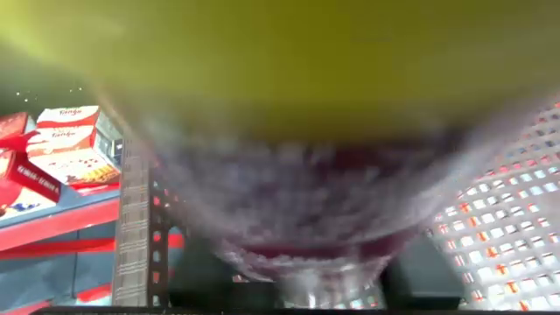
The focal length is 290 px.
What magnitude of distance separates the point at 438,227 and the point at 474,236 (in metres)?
0.023

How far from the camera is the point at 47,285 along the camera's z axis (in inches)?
32.38

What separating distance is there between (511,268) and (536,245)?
0.083 feet

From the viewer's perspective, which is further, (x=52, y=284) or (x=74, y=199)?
(x=52, y=284)

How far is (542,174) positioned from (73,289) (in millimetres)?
1059

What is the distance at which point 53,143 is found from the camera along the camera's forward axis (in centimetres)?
44.3

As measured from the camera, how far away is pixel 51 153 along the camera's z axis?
43.7 cm

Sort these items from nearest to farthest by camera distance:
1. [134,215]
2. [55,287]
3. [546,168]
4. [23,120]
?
[134,215], [546,168], [23,120], [55,287]

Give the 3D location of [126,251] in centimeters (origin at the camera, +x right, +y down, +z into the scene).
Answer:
(-7.9, 4.9, 14.8)

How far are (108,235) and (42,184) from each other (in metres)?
0.447

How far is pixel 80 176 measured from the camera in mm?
488

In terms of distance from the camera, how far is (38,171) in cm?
50.1

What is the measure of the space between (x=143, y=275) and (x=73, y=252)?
94.7 cm

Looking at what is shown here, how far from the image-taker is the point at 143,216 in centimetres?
15.7

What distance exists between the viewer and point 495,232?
196 mm

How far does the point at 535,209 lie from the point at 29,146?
0.623 m

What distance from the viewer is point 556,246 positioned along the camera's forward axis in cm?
18.9

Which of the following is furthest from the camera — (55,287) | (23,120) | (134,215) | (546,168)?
(55,287)

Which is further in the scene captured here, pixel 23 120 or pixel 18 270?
pixel 18 270

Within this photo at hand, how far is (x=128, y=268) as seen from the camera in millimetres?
143

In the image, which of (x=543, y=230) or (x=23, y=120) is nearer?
(x=543, y=230)

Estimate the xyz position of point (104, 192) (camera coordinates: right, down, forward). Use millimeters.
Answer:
(-332, 69, 541)

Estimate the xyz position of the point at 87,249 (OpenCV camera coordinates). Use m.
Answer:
(-0.584, 0.286, 0.867)
